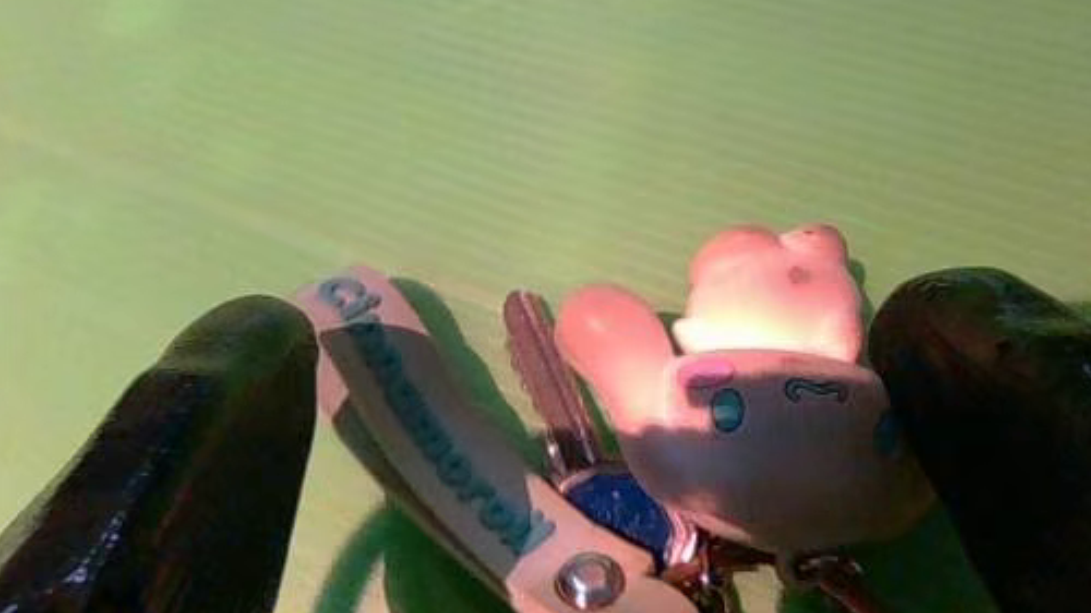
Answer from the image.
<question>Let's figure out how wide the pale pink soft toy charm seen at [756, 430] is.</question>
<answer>I'd estimate 2.8 cm.</answer>
